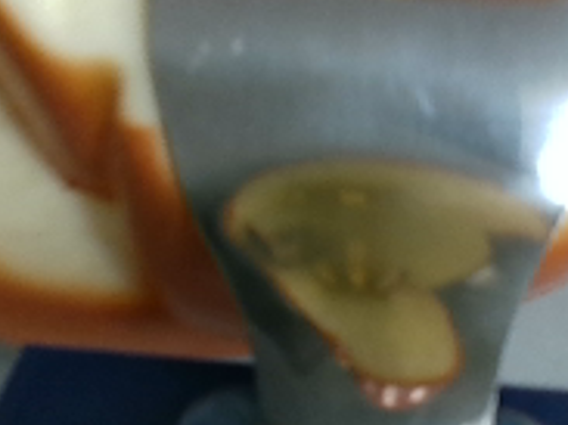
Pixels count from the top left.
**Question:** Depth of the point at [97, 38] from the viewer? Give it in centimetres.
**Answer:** ~9.5cm.

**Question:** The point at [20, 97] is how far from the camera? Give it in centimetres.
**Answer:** ~10.2cm.

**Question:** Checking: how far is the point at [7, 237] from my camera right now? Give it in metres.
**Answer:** ~0.105m.

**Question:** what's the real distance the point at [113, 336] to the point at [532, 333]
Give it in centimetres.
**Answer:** ~6.3cm.

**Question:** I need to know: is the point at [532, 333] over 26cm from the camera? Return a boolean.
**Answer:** False

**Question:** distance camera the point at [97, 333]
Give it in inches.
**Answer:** ~4.2in.

